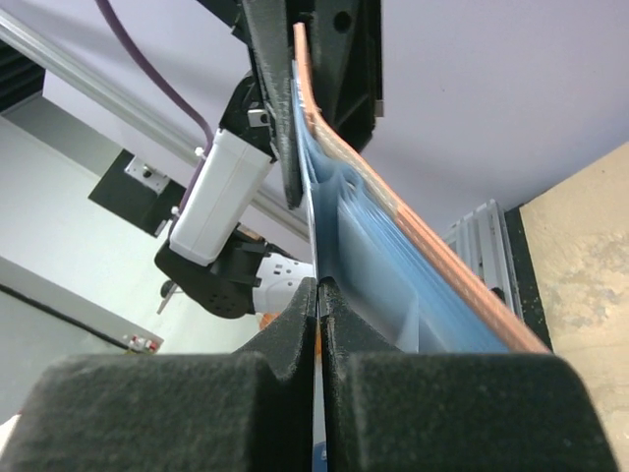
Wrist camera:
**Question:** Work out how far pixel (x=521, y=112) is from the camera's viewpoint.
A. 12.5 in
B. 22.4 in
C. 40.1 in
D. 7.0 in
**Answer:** B. 22.4 in

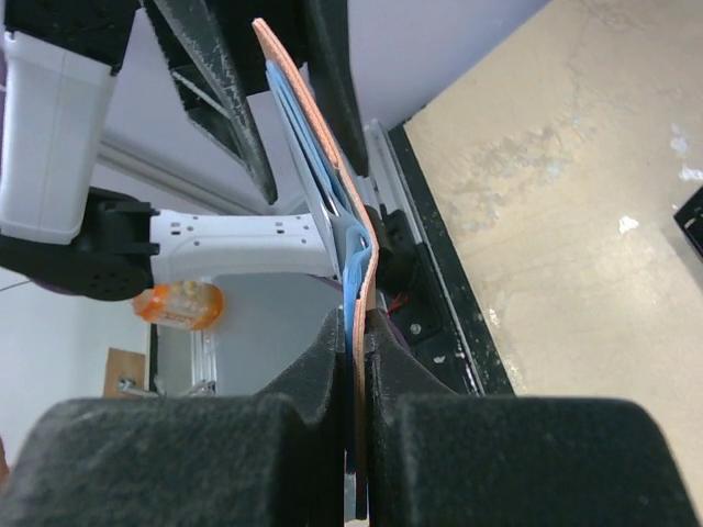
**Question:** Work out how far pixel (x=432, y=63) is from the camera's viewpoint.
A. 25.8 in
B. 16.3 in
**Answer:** A. 25.8 in

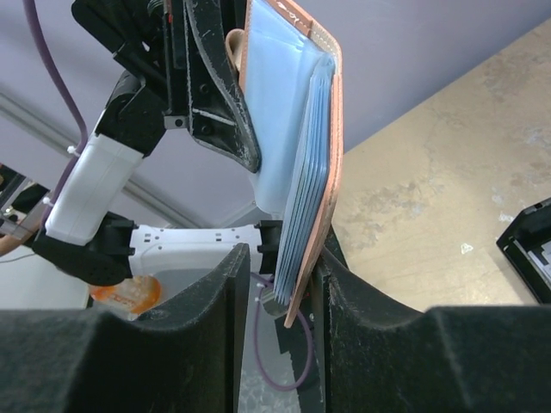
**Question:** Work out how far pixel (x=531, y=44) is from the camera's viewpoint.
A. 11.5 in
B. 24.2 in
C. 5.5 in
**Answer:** B. 24.2 in

